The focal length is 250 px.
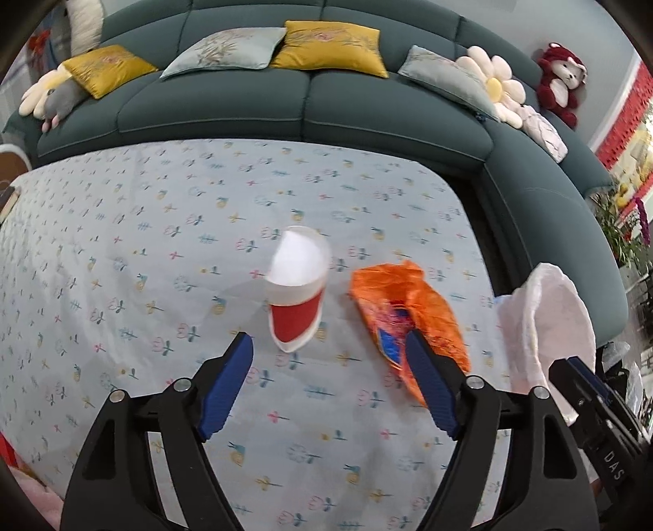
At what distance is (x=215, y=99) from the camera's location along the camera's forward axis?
595 mm

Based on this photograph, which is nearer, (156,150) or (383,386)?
(383,386)

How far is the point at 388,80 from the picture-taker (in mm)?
717

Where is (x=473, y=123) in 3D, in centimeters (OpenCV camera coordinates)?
(54.9, -53.3, 71.9)

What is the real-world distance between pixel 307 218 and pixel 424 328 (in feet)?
0.578

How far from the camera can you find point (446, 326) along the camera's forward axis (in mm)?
225

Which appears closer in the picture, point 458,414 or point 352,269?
point 458,414

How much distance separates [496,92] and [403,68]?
662 millimetres

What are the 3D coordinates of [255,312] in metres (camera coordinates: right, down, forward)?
(-0.067, 0.043, 0.223)

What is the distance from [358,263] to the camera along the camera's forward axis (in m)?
0.268

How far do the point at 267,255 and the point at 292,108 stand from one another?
1.993 feet

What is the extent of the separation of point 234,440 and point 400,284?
208mm

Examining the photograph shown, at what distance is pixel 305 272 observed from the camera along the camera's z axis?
156 mm

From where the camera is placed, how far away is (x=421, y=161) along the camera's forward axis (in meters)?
0.819

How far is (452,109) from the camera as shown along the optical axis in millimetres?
713

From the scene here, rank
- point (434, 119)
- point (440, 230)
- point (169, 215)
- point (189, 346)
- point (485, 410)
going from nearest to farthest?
point (485, 410) < point (189, 346) < point (169, 215) < point (440, 230) < point (434, 119)

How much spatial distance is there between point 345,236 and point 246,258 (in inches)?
4.43

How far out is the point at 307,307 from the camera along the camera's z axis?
16.9 cm

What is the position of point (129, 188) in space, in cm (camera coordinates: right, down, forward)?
(-29.3, -11.4, 27.6)

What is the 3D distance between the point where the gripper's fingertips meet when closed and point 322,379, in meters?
0.095

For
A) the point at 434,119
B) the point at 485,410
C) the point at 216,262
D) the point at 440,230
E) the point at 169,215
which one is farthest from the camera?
the point at 434,119

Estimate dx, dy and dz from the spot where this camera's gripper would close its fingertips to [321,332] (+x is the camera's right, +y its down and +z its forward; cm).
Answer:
(-0.5, 2.6, 9.3)

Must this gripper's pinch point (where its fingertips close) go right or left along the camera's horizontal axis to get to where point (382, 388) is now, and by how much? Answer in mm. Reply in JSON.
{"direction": "right", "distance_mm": 50}

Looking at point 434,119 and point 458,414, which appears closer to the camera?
point 458,414

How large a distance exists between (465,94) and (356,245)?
881 mm

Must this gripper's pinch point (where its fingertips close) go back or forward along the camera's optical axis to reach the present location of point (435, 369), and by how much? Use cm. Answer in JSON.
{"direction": "back", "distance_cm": 4.8}

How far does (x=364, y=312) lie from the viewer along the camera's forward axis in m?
0.223
